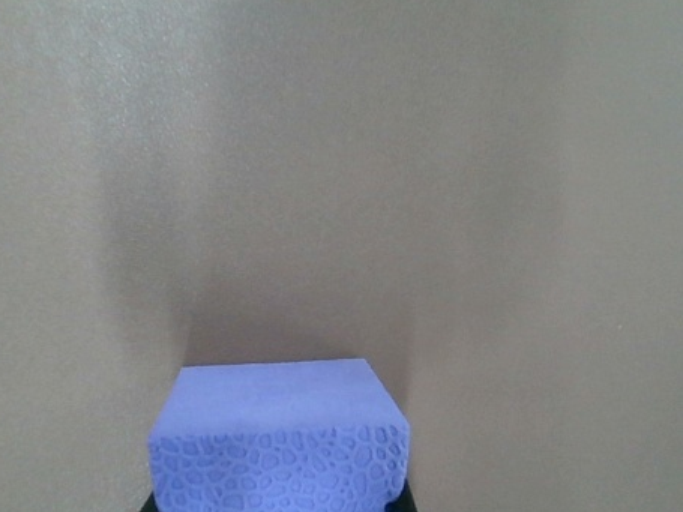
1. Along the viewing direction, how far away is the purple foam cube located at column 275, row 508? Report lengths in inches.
5.0 inches.
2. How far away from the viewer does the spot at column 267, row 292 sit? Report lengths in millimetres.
187 millimetres.
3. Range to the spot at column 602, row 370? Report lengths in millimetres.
205 millimetres.
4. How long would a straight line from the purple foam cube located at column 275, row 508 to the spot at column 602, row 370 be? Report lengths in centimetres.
13.4 centimetres.
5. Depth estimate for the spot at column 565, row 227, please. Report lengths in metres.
0.199 metres.
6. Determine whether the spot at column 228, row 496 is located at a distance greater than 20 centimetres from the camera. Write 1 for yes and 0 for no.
0
